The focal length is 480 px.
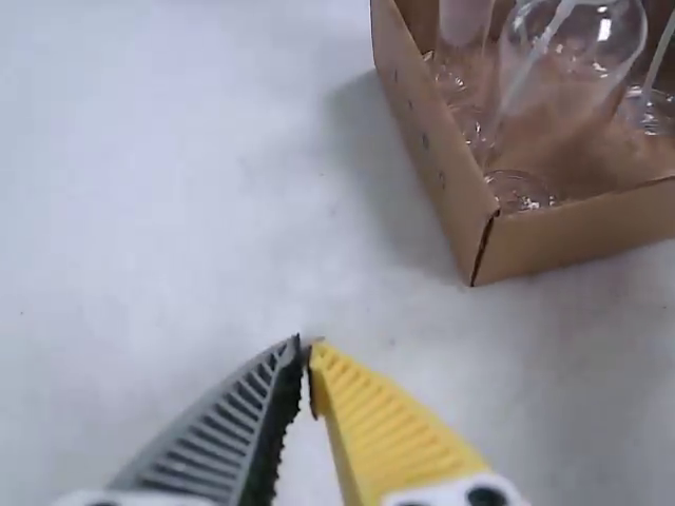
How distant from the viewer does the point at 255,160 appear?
0.943 ft

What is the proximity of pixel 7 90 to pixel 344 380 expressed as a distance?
0.37 meters

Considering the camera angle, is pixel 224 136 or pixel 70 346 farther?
pixel 224 136

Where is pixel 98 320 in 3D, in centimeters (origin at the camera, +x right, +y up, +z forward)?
(-12.0, -3.3, 23.9)

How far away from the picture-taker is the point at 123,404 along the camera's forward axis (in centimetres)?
21.6

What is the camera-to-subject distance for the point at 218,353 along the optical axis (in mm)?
224

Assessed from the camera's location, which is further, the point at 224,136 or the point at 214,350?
the point at 224,136

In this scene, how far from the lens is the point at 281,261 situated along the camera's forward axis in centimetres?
24.7

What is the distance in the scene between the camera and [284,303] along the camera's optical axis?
235mm

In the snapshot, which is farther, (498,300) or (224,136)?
(224,136)

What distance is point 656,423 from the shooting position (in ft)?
0.61

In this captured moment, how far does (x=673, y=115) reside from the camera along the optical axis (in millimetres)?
276

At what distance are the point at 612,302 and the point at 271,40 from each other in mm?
281

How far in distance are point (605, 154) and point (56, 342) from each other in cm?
30.7

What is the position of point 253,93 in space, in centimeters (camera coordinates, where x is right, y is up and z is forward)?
(-5.7, 10.9, 32.1)

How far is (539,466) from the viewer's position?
0.19 metres

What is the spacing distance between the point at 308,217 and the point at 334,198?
0.02 m

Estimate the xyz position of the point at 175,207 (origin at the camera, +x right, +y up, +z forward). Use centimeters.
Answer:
(-9.4, 2.8, 27.4)

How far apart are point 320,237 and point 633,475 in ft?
0.56

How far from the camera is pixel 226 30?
1.185ft

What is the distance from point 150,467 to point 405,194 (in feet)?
0.67
